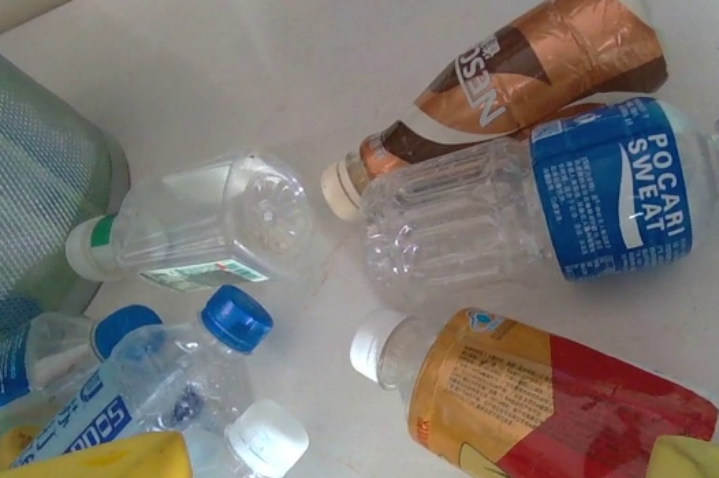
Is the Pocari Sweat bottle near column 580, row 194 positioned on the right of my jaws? yes
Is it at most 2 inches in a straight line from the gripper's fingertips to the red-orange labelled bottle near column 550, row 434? no
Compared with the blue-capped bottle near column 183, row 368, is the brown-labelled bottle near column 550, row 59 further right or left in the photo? right
